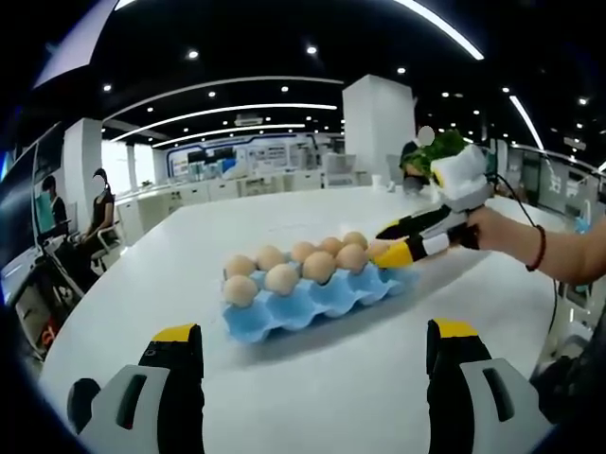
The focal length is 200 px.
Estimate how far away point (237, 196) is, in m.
2.585
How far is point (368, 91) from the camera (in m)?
2.868
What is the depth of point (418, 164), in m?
0.788
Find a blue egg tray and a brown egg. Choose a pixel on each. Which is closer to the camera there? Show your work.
Blue egg tray: pixel (272, 311), depth ≈ 19.4 cm
Brown egg: pixel (352, 257), depth ≈ 25.4 cm
Compare the depths: 19.4 < 25.4
Answer: blue egg tray
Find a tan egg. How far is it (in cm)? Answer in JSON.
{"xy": [240, 288], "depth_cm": 20.4}
